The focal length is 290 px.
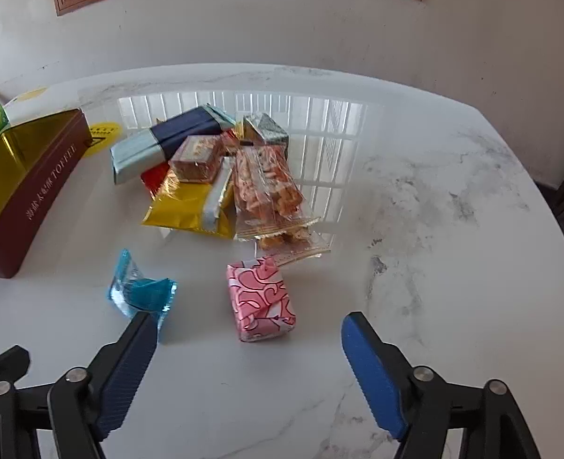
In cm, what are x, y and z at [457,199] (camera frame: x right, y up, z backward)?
(19.9, 3.4, -28.3)

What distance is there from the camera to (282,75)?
1.582ft

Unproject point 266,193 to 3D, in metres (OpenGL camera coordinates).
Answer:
(-0.011, 0.025, -0.200)

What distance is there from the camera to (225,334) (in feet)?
0.57

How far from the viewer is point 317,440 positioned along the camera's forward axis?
0.13 meters

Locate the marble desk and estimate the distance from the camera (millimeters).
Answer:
[438,220], 258 millimeters

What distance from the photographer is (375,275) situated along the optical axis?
0.693 ft

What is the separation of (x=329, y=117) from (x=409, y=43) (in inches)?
36.10

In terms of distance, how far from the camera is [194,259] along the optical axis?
0.21 metres

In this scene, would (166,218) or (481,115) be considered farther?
(481,115)

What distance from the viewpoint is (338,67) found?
101.8 cm

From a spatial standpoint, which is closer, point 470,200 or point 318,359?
point 318,359

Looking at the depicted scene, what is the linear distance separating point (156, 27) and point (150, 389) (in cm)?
123.8

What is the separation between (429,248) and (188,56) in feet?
3.79

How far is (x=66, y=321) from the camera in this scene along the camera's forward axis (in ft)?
0.53

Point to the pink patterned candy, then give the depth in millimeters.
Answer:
(260, 298), 164 millimeters

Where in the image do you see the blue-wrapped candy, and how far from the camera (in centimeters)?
(139, 290), 15.7 centimeters

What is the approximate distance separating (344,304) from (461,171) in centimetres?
26.6

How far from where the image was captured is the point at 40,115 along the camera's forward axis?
15.76 inches

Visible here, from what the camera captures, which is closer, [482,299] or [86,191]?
[482,299]
